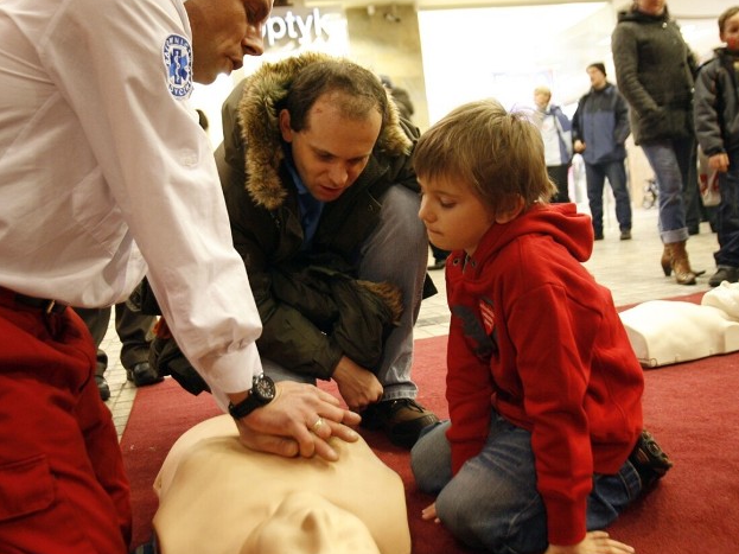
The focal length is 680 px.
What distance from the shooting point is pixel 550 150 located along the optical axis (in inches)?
281

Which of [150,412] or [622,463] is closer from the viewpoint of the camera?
[622,463]

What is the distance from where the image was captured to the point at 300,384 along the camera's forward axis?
3.60 ft

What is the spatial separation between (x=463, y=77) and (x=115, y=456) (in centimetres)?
964

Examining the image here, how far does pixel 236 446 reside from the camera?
3.60ft

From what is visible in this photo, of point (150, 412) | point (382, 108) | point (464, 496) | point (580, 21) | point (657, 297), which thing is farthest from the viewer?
point (580, 21)

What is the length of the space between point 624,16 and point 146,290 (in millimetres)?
3194

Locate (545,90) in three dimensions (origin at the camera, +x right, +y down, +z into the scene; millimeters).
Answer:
(1818, -1939, 7083)

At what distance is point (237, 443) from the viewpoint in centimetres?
111

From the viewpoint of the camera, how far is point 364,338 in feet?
5.43

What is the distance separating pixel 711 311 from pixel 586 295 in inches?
49.4

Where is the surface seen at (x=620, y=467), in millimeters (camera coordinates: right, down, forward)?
(430, 327, 1195)

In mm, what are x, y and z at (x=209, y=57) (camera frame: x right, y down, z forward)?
(-285, -390, 1177)

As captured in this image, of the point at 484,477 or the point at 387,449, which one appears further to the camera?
the point at 387,449

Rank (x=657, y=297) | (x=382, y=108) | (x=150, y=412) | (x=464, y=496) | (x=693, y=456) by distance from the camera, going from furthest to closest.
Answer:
(x=657, y=297) > (x=150, y=412) > (x=382, y=108) > (x=693, y=456) > (x=464, y=496)

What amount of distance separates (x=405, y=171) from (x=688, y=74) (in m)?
2.72

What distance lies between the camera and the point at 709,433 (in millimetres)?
1499

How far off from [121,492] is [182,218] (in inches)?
21.6

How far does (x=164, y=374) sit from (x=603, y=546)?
1.11 metres

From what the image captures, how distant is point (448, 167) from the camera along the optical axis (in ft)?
3.89

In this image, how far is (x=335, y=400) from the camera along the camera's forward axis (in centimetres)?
113

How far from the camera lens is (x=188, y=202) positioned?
3.06 feet

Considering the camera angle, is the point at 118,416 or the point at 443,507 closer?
the point at 443,507
